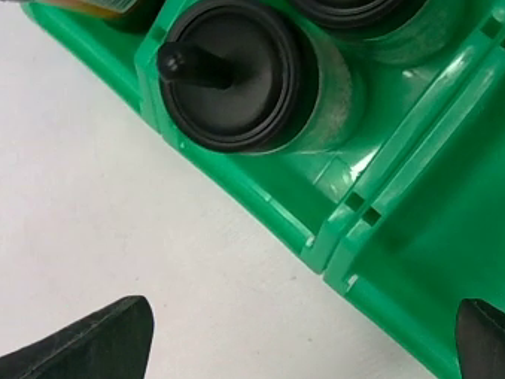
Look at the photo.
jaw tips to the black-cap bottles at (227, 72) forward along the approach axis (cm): 10.4
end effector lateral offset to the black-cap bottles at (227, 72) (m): left: 0.032
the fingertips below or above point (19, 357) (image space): above
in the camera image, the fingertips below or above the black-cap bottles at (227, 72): below
